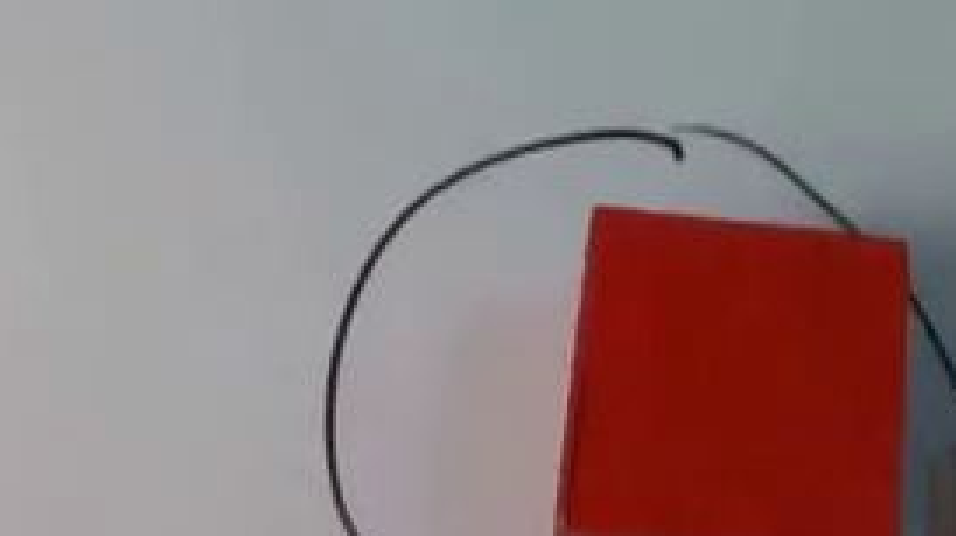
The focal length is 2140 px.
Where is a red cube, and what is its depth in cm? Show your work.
Pixel: (740, 348)
Edge pixels: (572, 393), (902, 428)
Span in the image = √((902 − 572)² + (428 − 393)²) = 332 px
Real span ≈ 4.9 cm
Distance = focal length × real span / span in the image = 2140 × 4.9 / 332 = 31.6 cm
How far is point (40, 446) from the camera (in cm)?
35.9
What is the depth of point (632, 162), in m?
0.390
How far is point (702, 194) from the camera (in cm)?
38.8
